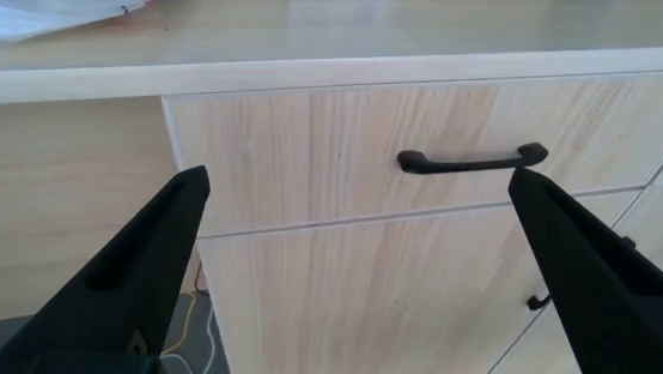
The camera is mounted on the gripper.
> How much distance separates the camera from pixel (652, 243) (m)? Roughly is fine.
Estimated at 0.44 meters.
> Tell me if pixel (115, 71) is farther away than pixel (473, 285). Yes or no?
no
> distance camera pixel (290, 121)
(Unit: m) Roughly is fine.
Somewhere near 0.24 meters.
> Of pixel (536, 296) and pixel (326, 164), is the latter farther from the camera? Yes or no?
no
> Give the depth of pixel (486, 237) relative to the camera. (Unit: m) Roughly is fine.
0.36 meters or so.
